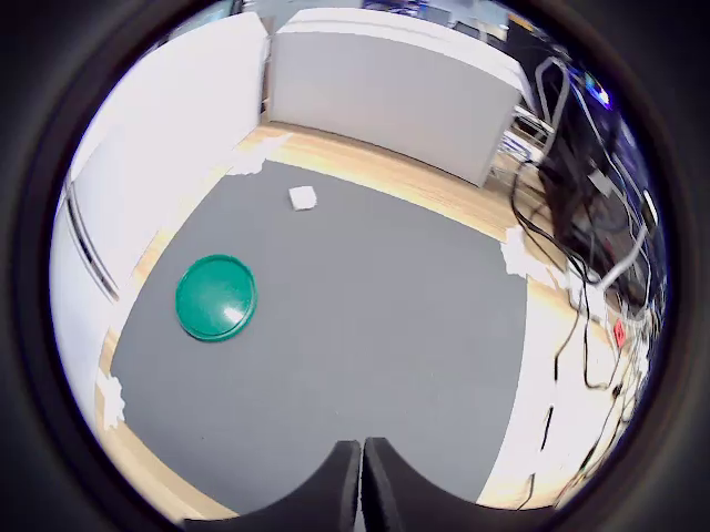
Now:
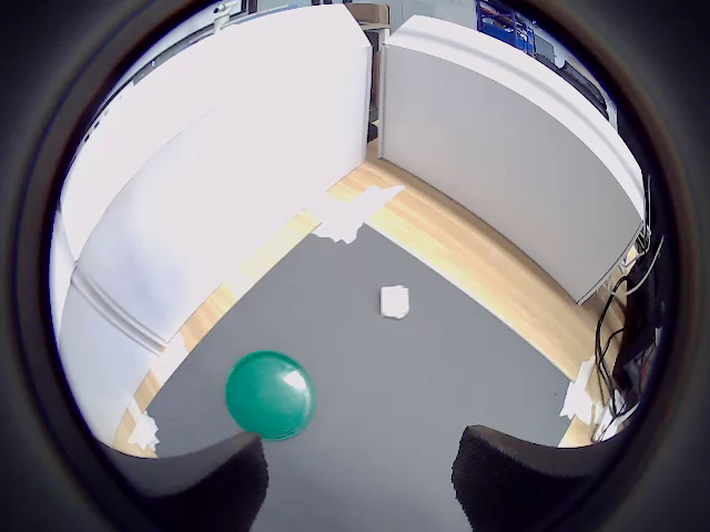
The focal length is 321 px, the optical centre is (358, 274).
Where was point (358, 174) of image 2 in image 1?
[255, 134]
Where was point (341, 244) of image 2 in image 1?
[250, 175]
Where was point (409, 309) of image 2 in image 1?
[317, 200]
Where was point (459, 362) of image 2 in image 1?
[374, 231]
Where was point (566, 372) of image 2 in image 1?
[490, 235]
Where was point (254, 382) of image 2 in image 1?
[198, 289]
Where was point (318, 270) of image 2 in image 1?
[237, 195]
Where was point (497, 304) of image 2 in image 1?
[393, 189]
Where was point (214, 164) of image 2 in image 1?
[169, 116]
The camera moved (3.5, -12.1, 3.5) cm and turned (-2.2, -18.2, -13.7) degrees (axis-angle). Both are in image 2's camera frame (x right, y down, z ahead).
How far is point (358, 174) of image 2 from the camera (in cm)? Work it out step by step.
Same point in image 1: (255, 134)
Lens distortion: too large to triangulate
Estimated depth ~ 38.6 cm
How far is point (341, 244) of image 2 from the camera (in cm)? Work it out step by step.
Same point in image 1: (250, 175)
Lens distortion: too large to triangulate
Estimated depth ~ 33.2 cm
